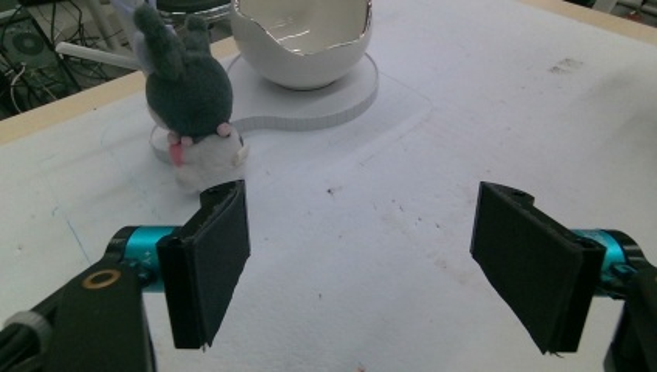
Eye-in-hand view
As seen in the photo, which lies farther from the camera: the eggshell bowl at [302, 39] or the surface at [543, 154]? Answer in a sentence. When the eggshell bowl at [302, 39] and the surface at [543, 154] are compared by camera distance, the farther is the eggshell bowl at [302, 39].
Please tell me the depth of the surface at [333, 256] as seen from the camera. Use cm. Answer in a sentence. Measured from the camera, the surface at [333, 256] is 23.8 centimetres away.
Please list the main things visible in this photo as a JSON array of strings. ["white bowl with a jagged rim", "grey and white plush toy", "light-coloured flat base with a curved edge", "two black gripper fingers", "white stick-like object", "cables"]
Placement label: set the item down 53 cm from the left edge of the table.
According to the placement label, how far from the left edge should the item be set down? 53 cm
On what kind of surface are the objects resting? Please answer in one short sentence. The objects are resting on a scuffed white tabletop with a light wood-coloured edge.
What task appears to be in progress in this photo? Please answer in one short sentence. The open gripper appears to be positioned for handling items on a table, although the exact task is not clear.
